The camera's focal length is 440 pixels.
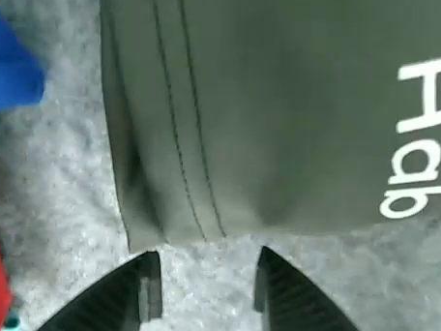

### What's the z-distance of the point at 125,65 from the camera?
The depth is 128mm.

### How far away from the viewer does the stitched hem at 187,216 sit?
I'd say 147mm.

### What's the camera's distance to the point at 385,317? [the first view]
That's 186mm.

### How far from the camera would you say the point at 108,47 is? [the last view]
Roughly 126mm from the viewpoint.

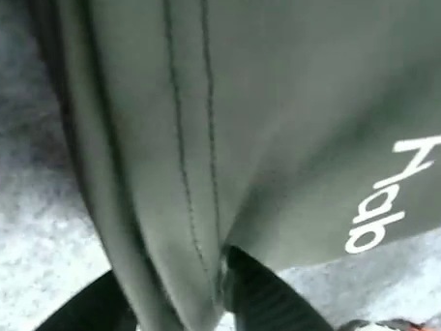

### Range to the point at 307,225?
It's 134mm away.

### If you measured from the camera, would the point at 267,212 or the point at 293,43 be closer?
The point at 293,43 is in front.

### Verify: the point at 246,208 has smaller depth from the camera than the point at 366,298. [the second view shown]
yes

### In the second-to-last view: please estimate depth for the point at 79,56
Depth: 126mm.

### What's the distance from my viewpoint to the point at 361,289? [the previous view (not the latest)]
178mm or so.

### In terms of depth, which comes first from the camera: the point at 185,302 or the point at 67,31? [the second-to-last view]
The point at 67,31 sits closer.

